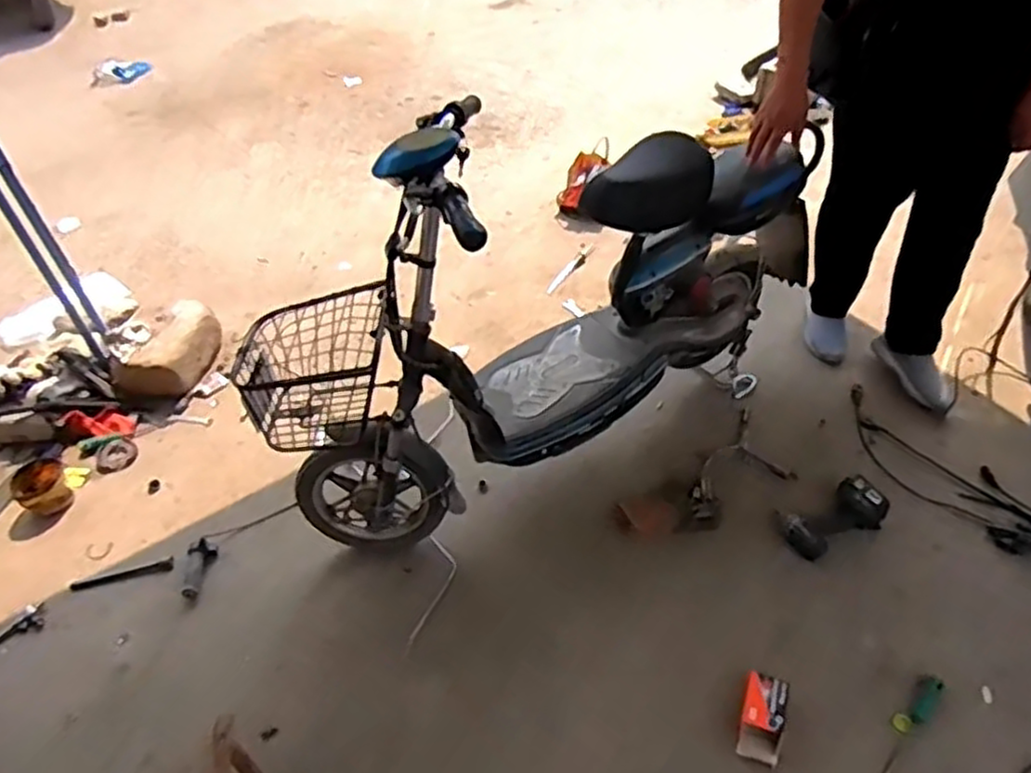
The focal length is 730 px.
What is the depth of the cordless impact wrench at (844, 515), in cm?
160.9
